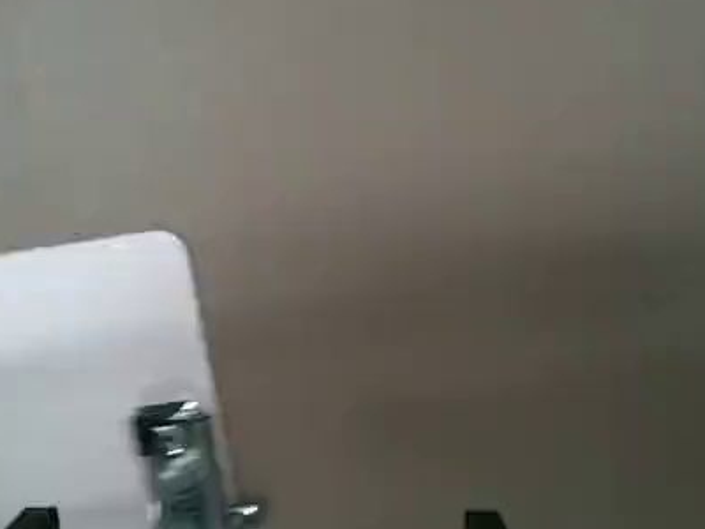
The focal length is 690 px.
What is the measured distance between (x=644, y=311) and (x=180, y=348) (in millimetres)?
165

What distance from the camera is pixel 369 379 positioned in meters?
0.246

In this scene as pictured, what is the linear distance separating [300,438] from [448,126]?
0.400ft

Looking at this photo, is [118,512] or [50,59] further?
[118,512]

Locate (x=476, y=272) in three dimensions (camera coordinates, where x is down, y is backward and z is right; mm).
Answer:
(3, -243, 43)

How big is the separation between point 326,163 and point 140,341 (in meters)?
0.091

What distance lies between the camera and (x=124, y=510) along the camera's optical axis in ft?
0.810

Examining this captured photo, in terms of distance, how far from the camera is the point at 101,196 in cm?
23.3

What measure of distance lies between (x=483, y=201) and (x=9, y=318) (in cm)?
17.2

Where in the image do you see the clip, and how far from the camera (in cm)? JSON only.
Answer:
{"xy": [185, 522], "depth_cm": 24.8}

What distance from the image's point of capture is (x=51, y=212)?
0.762 feet

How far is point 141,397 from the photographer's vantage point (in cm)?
24.2

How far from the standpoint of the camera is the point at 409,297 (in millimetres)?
243

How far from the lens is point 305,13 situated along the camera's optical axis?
228 millimetres

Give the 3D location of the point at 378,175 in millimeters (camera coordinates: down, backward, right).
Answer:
(-30, -236, 8)

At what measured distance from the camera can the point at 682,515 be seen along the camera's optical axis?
0.258 meters
